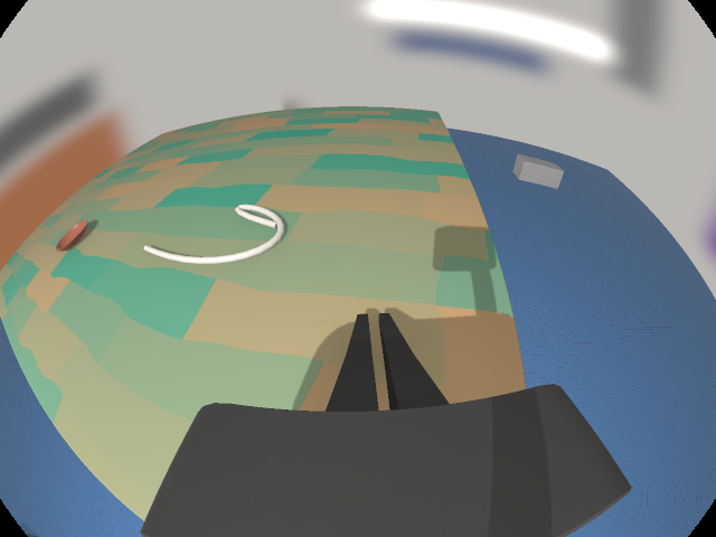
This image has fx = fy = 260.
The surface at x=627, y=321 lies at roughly 109.7 cm from the camera.
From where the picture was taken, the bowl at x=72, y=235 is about 28.2 cm away.
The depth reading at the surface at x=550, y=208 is 205.3 cm.
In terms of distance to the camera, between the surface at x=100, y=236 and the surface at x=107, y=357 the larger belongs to the surface at x=100, y=236.
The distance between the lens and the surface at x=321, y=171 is 35.2 cm.
